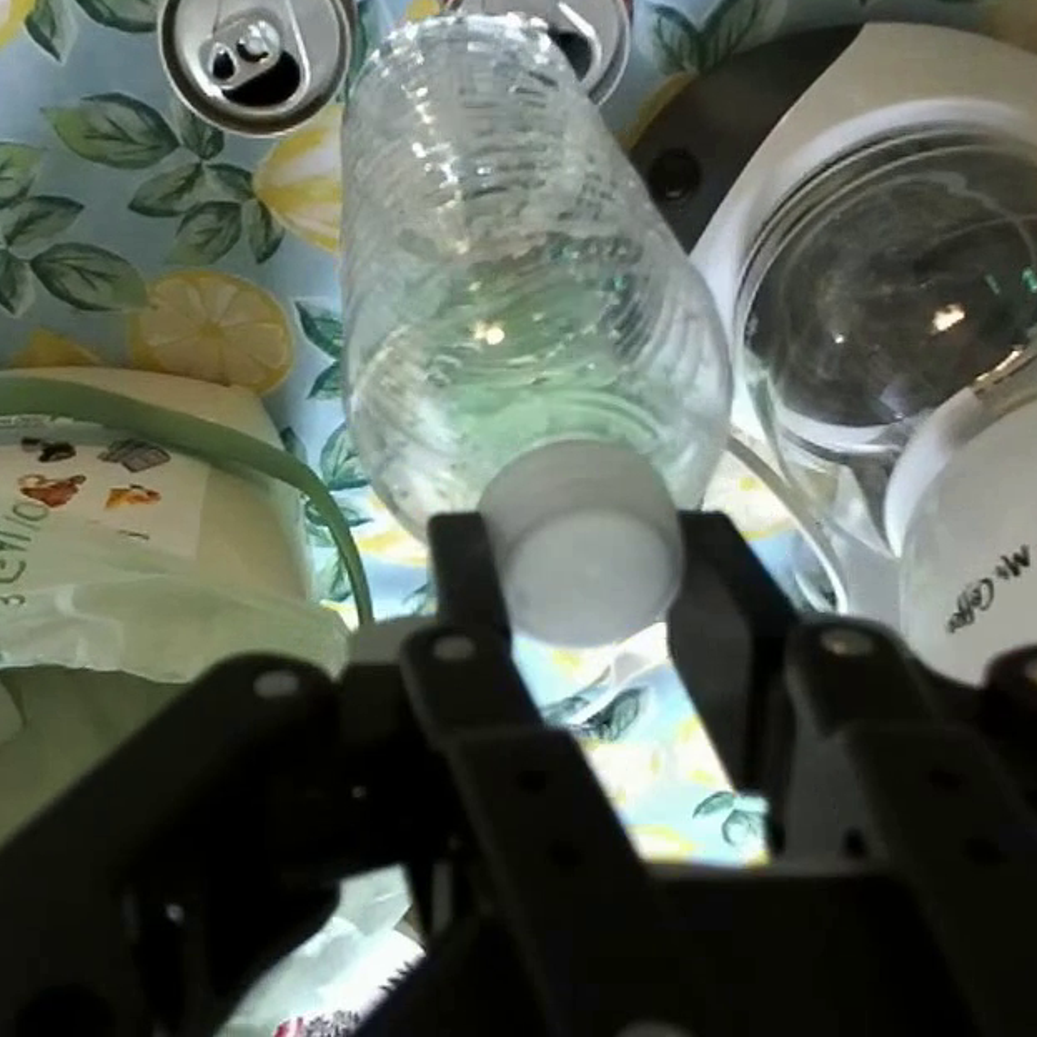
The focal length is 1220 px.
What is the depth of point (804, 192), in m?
0.477
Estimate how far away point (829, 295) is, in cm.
48.6
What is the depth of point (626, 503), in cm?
16.2
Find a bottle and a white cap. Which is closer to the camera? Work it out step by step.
Bottle: at (533, 332), depth ≈ 19.0 cm
White cap: at (578, 510), depth ≈ 16.2 cm
Comparison: 16.2 < 19.0
Closer to the camera: white cap
